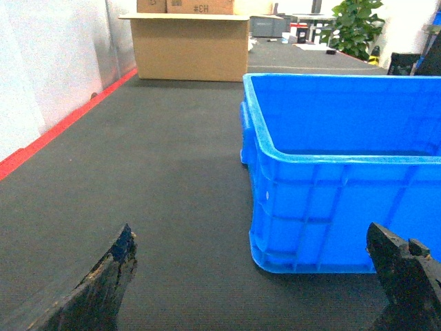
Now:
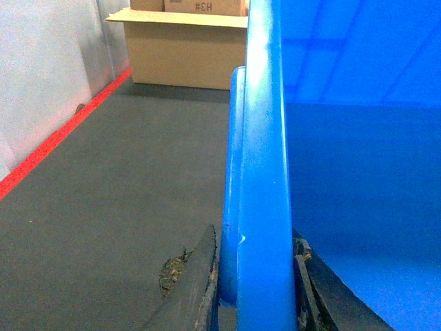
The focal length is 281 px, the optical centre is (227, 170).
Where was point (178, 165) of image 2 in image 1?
[190, 125]
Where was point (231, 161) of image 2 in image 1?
moved
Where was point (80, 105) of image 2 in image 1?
[93, 93]
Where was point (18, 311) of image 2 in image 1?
[77, 205]
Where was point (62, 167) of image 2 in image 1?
[88, 129]
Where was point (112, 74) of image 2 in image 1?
[118, 74]
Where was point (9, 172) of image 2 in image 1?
[41, 134]
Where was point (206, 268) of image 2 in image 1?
on the gripper
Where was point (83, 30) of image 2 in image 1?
[96, 30]
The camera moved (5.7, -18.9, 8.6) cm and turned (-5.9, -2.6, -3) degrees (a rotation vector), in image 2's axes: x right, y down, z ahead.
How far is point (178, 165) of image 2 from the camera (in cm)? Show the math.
In image 1: (190, 125)
Lens distortion: small
Corrected for the turn = (190, 125) rotated by (5.9, 2.6, 3) degrees = (205, 93)
Shift in y = 93 - 165 = -72 px
Pixels from centre = 93 - 170 = -77 px
Depth = (focal length × move down - pixels from centre × move ahead) / shift = (281 × (-18.9) - (-77) × 8.6) / (-72) = (-5310.9 - (-662.2)) / (-72) = -4648.7 / (-72) = 64.6 cm
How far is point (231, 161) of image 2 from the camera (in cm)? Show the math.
In image 1: it moved, so can't triangulate
Estimated depth ≈ 9.0 cm
